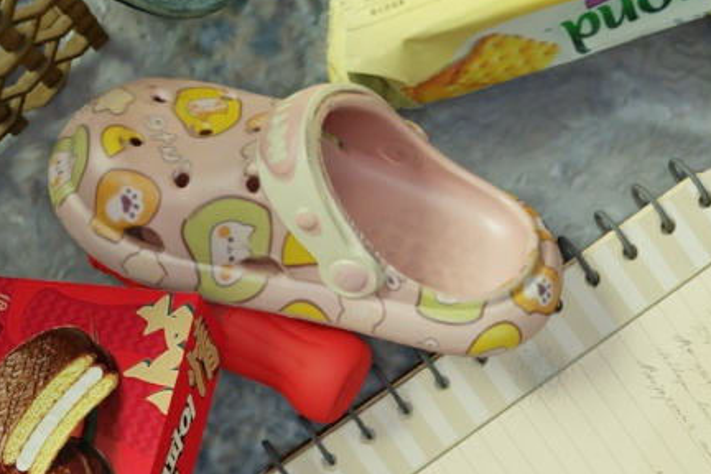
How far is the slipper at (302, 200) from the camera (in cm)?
55.4
